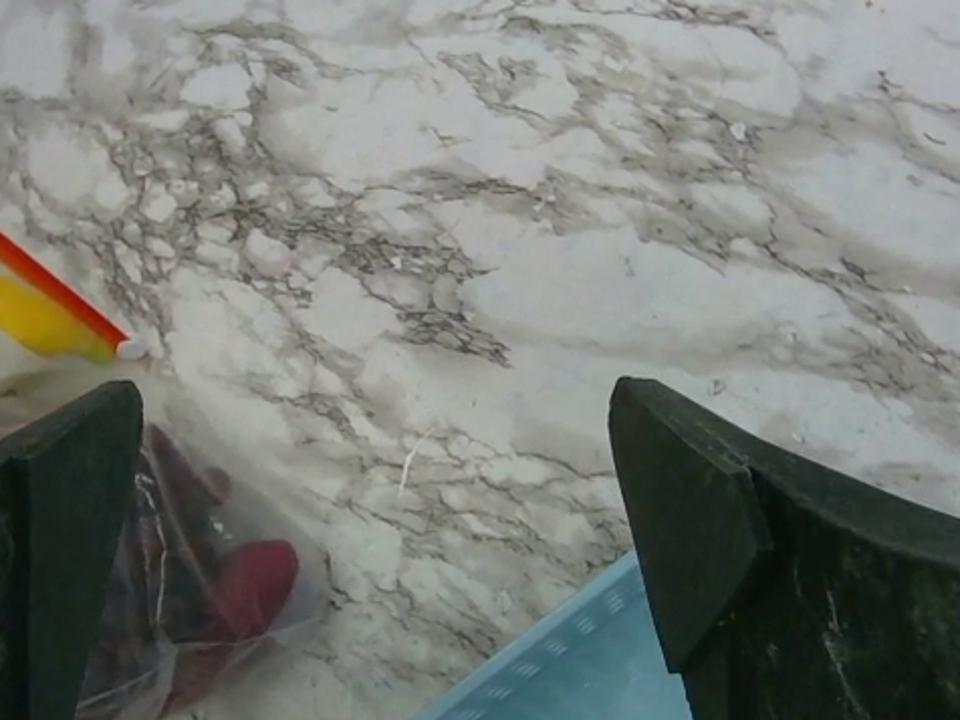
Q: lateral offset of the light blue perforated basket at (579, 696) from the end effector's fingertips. Right: 3.1 in.
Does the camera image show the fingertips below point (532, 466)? No.
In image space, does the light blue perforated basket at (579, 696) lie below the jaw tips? Yes.
